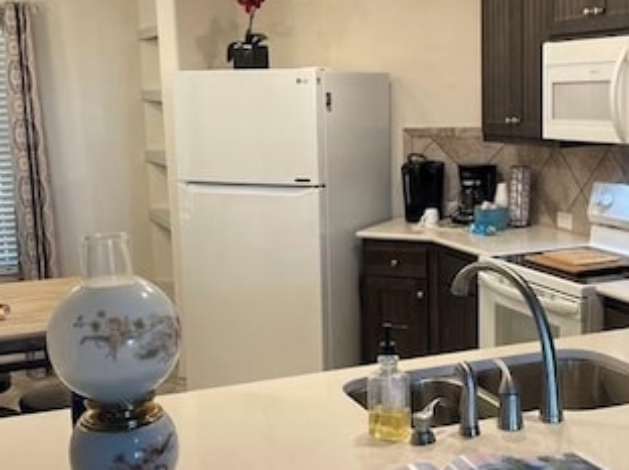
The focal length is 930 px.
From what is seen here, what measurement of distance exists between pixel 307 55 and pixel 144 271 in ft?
5.85

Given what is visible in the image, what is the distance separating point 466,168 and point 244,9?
1413 mm

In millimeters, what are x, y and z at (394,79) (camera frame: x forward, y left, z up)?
(4716, -406, 787)

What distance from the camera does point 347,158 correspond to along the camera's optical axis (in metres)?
4.36

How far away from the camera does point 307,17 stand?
193 inches

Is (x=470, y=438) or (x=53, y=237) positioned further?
(x=53, y=237)

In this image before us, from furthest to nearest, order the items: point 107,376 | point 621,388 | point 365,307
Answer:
1. point 365,307
2. point 621,388
3. point 107,376

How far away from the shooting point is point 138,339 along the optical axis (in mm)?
1277

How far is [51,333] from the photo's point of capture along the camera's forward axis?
131 cm

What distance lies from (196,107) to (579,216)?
1.85m

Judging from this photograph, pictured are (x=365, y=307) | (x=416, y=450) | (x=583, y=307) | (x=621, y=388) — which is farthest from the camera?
(x=365, y=307)

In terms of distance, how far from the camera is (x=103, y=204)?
18.7 feet

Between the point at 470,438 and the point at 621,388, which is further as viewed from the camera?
the point at 621,388

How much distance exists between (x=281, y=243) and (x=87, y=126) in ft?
6.08

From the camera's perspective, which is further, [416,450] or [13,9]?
[13,9]

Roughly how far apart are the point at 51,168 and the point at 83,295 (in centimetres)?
447

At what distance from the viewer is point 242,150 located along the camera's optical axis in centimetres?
437

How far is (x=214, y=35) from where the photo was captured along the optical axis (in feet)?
16.3

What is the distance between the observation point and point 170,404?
2.02m

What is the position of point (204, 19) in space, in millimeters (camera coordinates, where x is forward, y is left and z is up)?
(4908, 560, 1113)

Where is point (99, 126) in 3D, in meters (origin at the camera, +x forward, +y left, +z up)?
(5.63, 1.25, 0.64)

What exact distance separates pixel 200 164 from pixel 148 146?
127cm

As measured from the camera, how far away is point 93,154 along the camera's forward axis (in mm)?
5648
